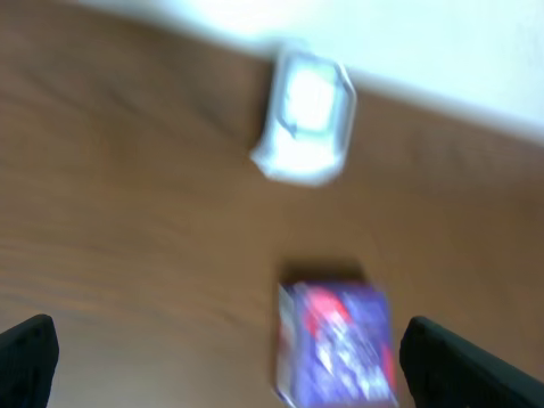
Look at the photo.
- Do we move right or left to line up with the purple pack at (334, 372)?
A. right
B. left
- A
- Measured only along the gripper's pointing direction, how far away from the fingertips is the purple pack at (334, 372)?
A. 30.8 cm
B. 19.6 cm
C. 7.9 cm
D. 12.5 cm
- B
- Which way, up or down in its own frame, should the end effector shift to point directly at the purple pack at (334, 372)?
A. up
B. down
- B
